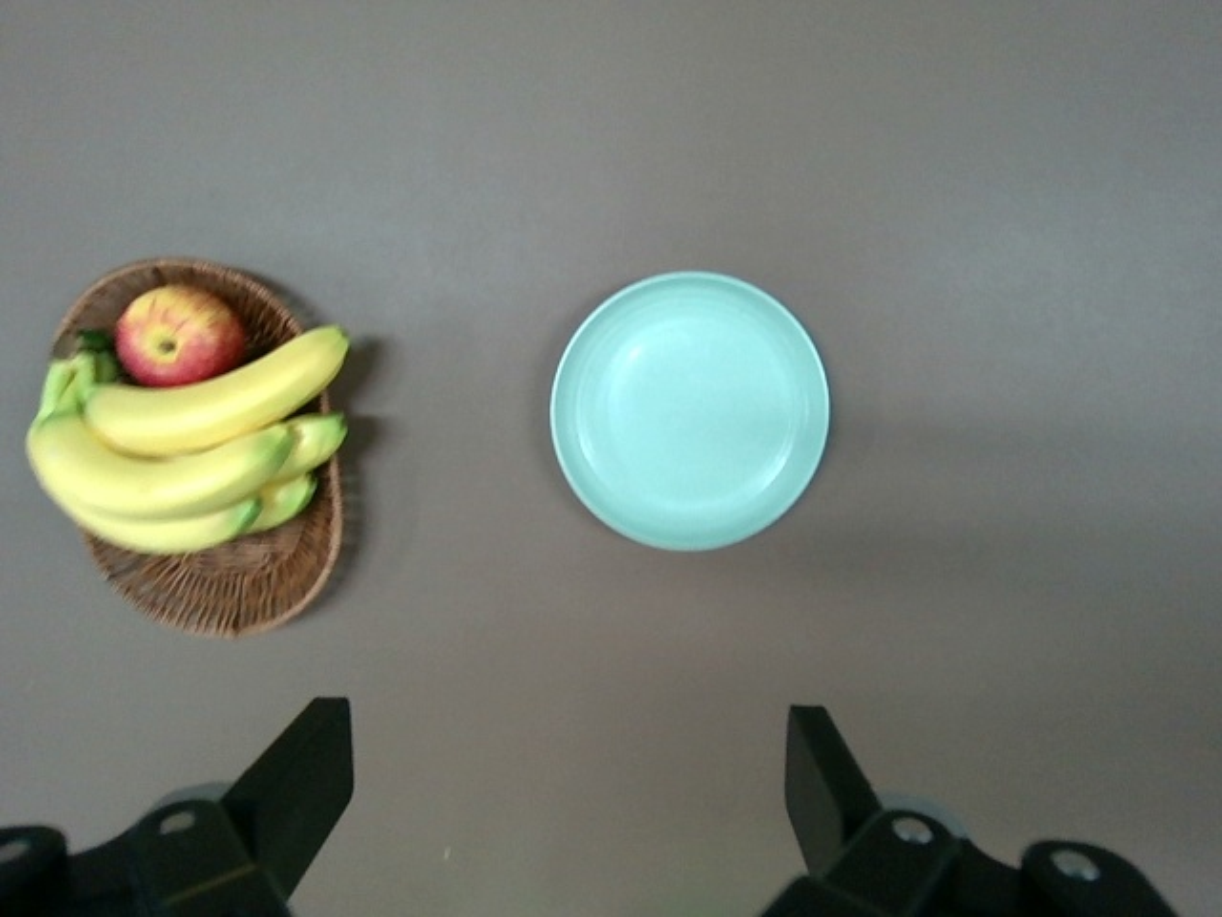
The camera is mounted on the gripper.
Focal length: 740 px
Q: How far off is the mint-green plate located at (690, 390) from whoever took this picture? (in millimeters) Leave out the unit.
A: 547
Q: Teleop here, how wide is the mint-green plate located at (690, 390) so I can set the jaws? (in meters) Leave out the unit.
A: 0.199
